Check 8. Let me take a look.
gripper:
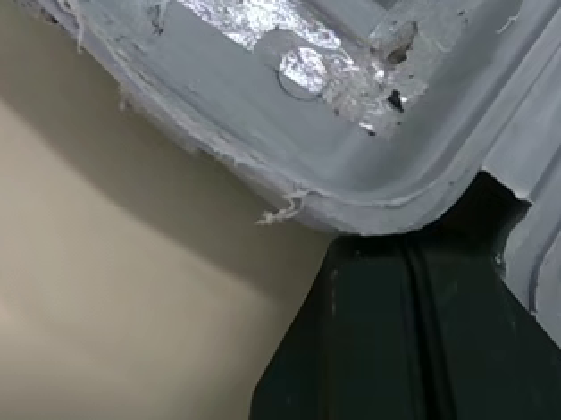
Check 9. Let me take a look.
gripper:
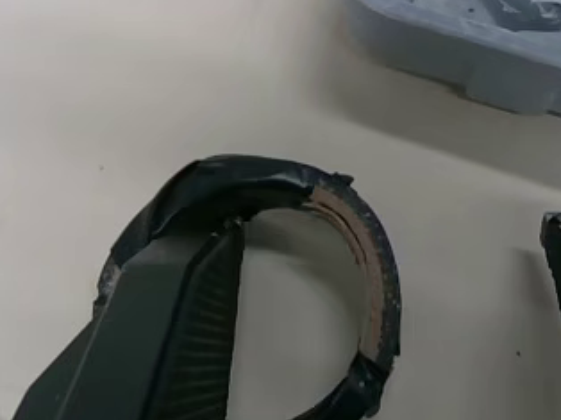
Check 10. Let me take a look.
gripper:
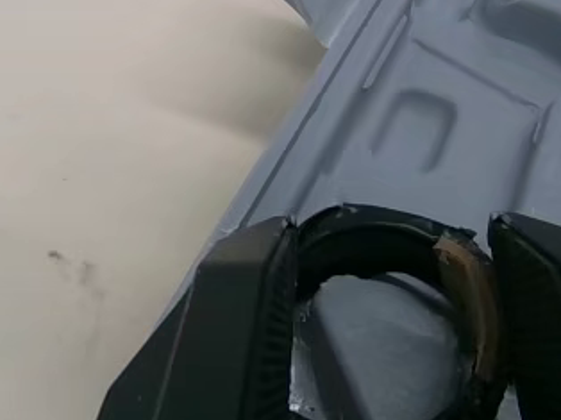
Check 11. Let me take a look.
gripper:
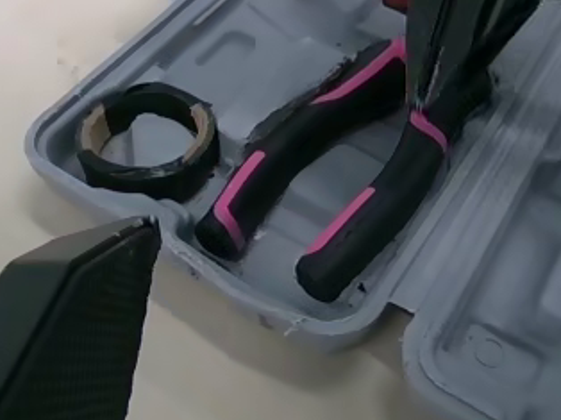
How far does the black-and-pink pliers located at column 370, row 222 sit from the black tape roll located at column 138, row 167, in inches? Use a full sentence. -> Going straight from the black tape roll located at column 138, row 167 to the black-and-pink pliers located at column 370, row 222 covers 3 inches.
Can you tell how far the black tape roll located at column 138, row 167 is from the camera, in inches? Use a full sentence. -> Judging by eye, the black tape roll located at column 138, row 167 is 8 inches from the camera.
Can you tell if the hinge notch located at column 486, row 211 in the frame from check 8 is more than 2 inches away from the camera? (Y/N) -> Y
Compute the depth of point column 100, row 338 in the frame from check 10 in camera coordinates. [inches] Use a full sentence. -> The camera is separated from point column 100, row 338 in the frame from check 10 by 5 inches.
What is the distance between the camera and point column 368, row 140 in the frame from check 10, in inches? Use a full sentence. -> The distance from the camera to point column 368, row 140 in the frame from check 10 is 5 inches.
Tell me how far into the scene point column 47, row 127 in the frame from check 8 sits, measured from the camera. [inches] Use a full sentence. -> Point column 47, row 127 in the frame from check 8 appears at a camera distance of 4 inches.
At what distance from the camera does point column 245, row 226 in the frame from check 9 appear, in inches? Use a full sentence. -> The z-distance from the camera to point column 245, row 226 in the frame from check 9 is 4 inches.
